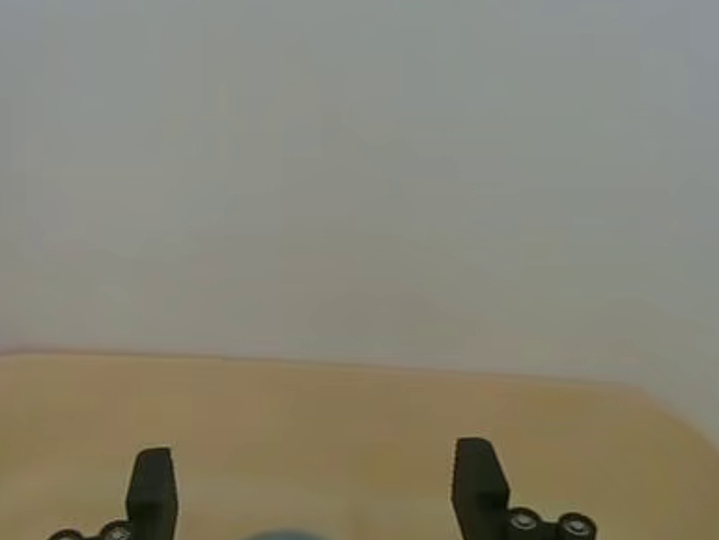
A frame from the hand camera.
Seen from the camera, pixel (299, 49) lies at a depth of 26.0 cm.
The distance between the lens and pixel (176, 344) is 34.1 cm.
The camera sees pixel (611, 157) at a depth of 27.4 cm.
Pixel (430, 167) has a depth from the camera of 28.3 cm.
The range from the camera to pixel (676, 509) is 34.2 cm.
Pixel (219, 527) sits 34.5 cm from the camera.
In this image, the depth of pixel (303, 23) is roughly 25.5 cm.
